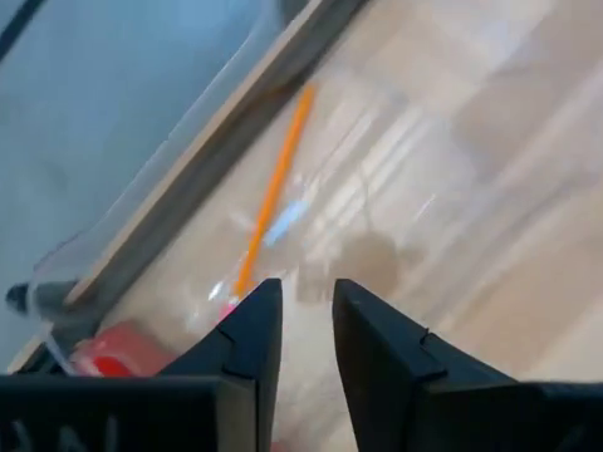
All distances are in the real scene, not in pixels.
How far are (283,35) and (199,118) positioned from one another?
0.279ft

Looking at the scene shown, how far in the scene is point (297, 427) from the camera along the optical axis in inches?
11.25

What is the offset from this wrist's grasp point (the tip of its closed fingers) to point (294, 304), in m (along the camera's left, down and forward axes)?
(0.008, 0.036, 0.181)

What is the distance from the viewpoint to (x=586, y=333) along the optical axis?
261 millimetres

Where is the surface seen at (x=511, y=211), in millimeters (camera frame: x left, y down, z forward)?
(-135, -9, 272)

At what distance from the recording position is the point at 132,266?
30.2cm

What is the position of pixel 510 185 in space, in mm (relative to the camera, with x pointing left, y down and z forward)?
(-135, -26, 273)

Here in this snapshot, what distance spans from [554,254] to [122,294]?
1.001 ft

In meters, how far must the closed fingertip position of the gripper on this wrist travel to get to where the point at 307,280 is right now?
0.18

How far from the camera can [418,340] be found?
0.229ft

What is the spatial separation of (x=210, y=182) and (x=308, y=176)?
7.3cm

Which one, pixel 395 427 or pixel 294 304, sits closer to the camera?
pixel 395 427

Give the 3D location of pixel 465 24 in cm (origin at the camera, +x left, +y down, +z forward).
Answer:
(-11.0, -13.7, 28.3)

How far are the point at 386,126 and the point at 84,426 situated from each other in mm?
279

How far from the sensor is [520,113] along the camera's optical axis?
0.28 meters

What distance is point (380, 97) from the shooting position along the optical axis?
0.29m

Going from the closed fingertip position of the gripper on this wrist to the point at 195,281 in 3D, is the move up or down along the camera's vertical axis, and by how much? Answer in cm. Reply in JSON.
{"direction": "down", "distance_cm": 2.2}

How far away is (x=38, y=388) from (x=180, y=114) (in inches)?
12.00

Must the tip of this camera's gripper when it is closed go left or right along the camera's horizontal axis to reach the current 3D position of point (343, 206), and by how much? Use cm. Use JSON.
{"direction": "right", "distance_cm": 2.7}

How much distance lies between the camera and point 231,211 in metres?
0.30

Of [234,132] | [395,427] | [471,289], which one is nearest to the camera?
[395,427]

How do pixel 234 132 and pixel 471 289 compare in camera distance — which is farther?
pixel 234 132

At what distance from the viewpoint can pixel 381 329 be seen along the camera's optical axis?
74 mm

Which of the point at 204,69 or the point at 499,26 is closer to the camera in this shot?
the point at 499,26

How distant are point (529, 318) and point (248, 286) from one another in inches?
7.33

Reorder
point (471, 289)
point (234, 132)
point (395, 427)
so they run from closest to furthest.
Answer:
point (395, 427)
point (471, 289)
point (234, 132)

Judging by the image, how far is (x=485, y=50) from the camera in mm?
280
